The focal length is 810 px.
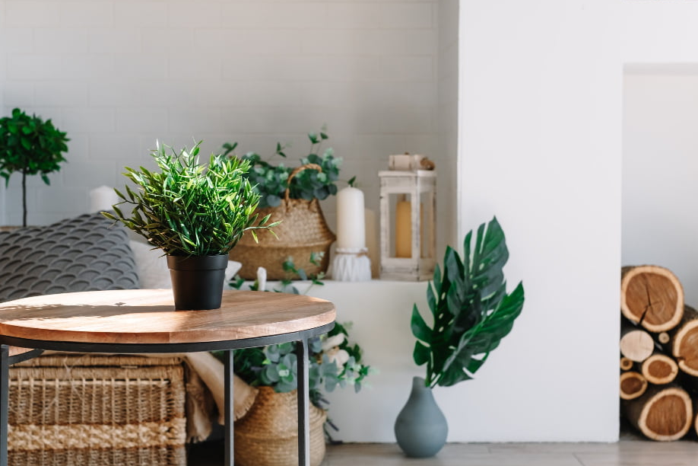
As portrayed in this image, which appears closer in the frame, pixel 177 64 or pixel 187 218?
pixel 187 218

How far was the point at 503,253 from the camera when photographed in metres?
3.01

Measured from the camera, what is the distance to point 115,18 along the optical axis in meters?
3.57

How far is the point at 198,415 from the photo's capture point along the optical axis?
2751 millimetres

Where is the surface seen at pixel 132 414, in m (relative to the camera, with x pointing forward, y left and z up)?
(2.69, 0.72, -0.60)

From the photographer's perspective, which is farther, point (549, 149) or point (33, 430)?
point (549, 149)

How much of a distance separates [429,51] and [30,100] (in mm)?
1796

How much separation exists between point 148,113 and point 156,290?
1810 mm

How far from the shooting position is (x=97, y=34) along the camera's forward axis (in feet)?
11.7

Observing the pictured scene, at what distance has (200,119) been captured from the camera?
11.9ft

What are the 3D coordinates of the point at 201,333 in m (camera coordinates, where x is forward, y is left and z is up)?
(1.41, 0.26, -0.17)

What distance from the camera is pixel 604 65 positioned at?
10.3 feet

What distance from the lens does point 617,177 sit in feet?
10.4

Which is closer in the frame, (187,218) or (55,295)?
(187,218)

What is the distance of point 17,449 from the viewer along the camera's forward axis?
267 cm

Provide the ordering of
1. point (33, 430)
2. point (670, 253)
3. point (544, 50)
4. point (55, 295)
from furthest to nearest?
point (670, 253) > point (544, 50) > point (33, 430) > point (55, 295)

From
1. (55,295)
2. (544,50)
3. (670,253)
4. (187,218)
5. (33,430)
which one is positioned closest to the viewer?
(187,218)

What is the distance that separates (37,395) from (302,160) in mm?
1307

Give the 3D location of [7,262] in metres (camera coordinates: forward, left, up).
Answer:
(2.78, 1.18, -0.10)

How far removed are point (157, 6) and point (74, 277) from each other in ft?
4.70

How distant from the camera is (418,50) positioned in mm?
3620

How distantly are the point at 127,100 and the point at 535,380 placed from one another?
212 cm

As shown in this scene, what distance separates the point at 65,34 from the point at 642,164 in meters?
2.64
